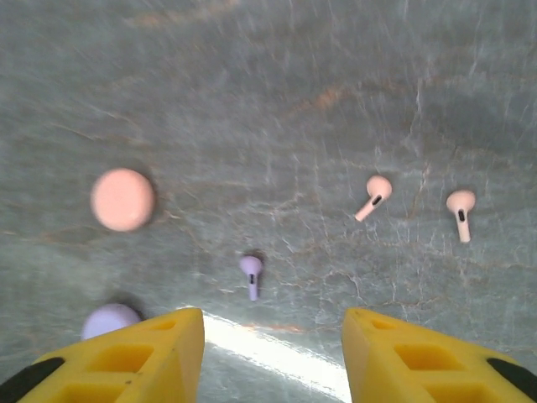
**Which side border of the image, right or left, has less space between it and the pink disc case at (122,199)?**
Left

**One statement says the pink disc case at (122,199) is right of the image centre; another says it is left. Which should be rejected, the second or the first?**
The first

